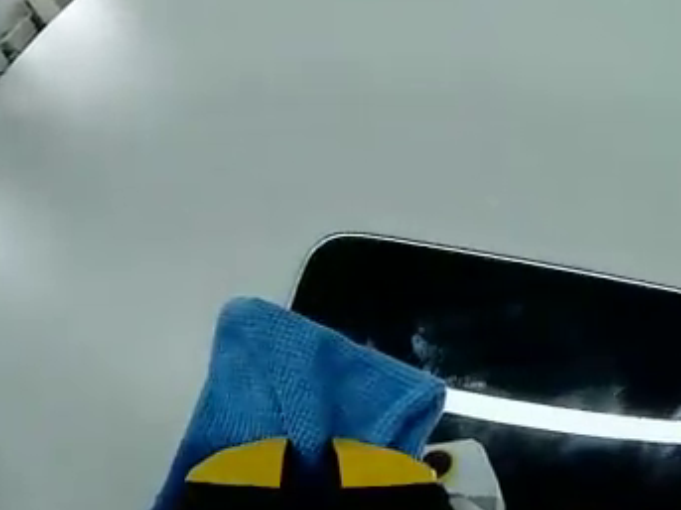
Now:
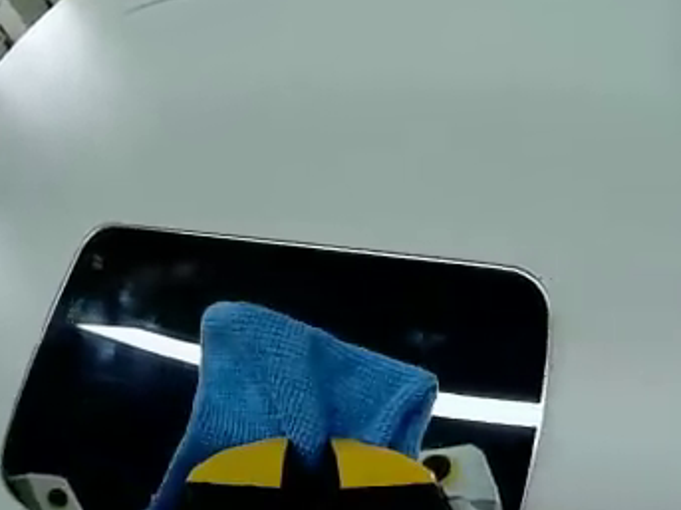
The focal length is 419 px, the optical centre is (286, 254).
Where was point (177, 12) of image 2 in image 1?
out of view
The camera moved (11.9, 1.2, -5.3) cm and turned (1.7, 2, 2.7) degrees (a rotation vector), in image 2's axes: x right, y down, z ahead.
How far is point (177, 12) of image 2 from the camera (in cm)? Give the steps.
In image 1: out of view, so can't triangulate
Depth by eye ~ 38.0 cm
